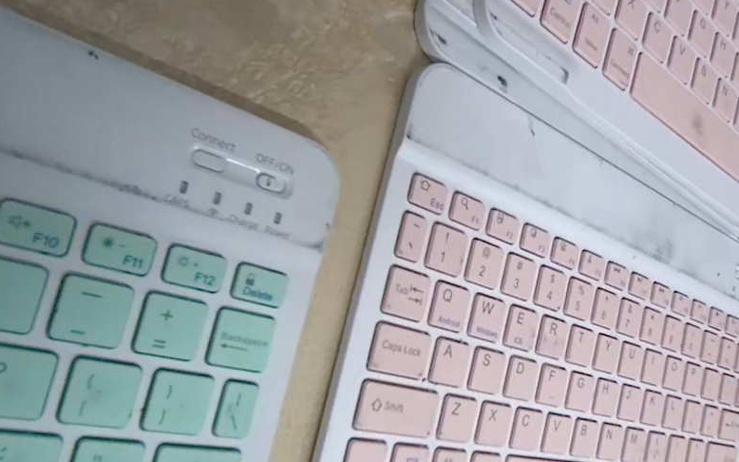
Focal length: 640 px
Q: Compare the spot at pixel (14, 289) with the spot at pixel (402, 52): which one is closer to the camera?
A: The spot at pixel (14, 289).
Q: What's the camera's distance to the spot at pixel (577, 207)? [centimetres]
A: 23 cm.
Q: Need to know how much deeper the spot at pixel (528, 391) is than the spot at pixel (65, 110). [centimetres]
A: 6 cm.
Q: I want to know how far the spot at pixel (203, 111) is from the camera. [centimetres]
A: 18 cm.
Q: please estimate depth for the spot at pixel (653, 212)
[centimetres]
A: 25 cm.
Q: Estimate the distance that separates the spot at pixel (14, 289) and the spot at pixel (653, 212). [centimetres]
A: 21 cm.
